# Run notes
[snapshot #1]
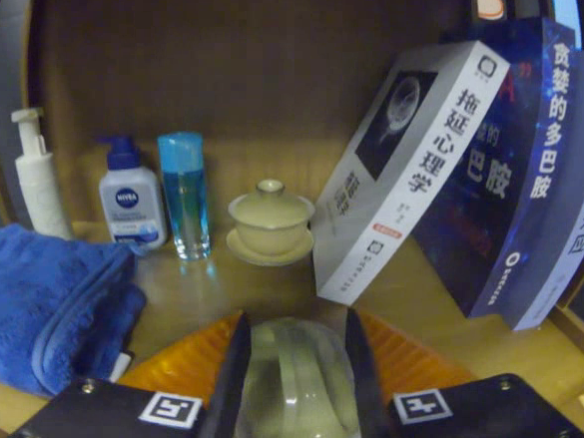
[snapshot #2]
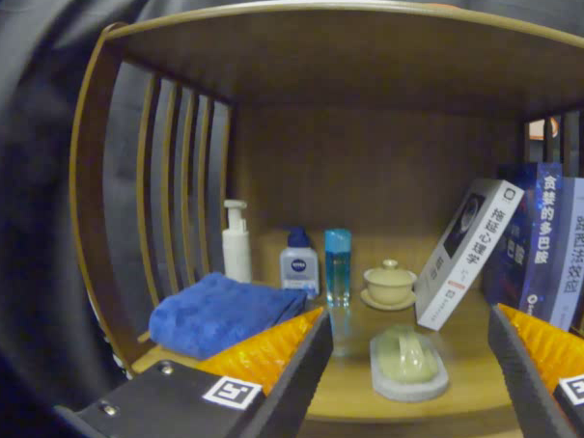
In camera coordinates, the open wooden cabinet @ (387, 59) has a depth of 27.0 centimeters.
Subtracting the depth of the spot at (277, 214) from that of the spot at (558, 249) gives -31.0 centimeters.
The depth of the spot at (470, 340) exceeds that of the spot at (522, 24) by 18.6 centimeters.
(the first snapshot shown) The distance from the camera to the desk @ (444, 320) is 23.7 centimeters.
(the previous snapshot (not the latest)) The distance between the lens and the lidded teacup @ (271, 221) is 28.0 centimeters.
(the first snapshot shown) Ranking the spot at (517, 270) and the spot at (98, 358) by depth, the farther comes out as the spot at (517, 270).
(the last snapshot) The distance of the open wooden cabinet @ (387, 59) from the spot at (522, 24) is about 14.4 centimeters.
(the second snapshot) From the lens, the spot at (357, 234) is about 54.5 centimeters away.
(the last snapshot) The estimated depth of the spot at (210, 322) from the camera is 32.7 centimeters.
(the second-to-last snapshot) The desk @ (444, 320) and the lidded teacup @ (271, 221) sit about 17.6 centimeters from each other.
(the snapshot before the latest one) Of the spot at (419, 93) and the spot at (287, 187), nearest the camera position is the spot at (419, 93).
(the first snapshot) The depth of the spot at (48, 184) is 26.2 centimeters.
